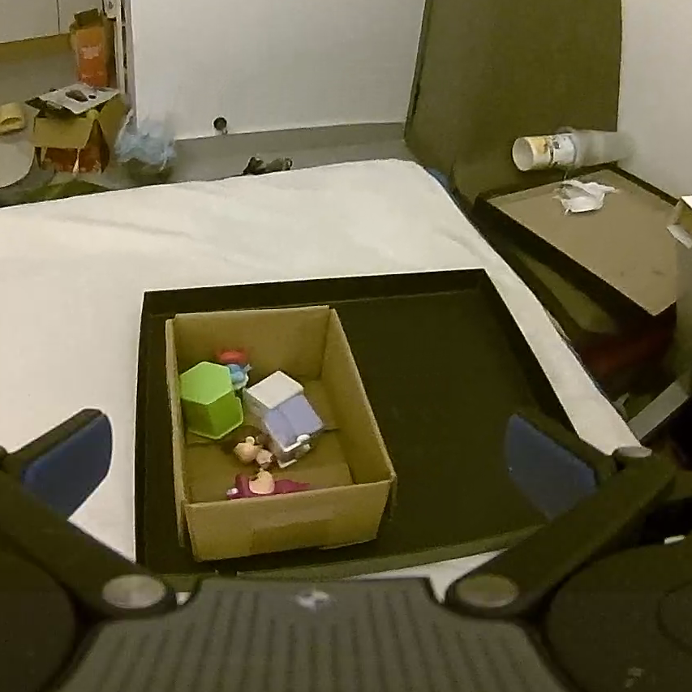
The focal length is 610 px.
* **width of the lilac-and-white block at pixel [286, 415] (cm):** 5.1
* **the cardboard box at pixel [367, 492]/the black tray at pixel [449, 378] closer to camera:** cardboard box
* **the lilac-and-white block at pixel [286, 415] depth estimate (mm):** 527
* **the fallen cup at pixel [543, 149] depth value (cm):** 100.0
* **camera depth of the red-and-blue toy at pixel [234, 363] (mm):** 575
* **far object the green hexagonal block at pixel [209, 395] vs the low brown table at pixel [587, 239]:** low brown table
